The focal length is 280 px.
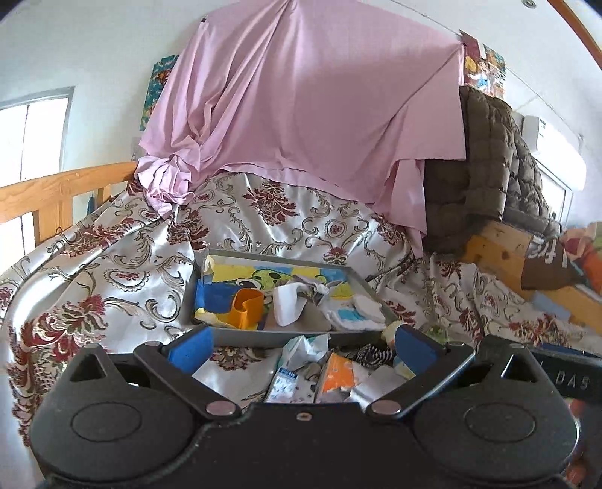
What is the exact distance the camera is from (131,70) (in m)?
0.903

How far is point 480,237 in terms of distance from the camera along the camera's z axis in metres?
0.804

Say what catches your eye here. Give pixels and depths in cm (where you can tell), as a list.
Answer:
- white folded cloth (288, 307): 43.9 cm
- floral satin bedspread (113, 271): 33.6 cm
- orange plastic cup (247, 309)

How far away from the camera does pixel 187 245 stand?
0.535m

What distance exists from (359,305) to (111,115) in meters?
1.346

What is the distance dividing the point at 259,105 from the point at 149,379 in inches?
44.84

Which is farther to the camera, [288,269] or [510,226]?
[510,226]

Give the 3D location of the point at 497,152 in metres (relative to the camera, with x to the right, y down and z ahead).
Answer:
(0.623, -0.351, 0.706)

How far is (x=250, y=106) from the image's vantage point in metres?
0.989

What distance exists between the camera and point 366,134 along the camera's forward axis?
3.588ft

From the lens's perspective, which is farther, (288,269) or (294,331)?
(288,269)

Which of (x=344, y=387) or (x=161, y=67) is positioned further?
(x=161, y=67)

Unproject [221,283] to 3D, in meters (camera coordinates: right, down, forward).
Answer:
(-0.159, 0.044, 0.520)

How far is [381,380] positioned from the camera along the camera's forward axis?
0.345 metres

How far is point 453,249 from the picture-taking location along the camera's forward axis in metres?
0.870

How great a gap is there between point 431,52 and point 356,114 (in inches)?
23.26

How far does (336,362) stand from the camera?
361mm

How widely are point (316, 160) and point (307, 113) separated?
20.3 cm
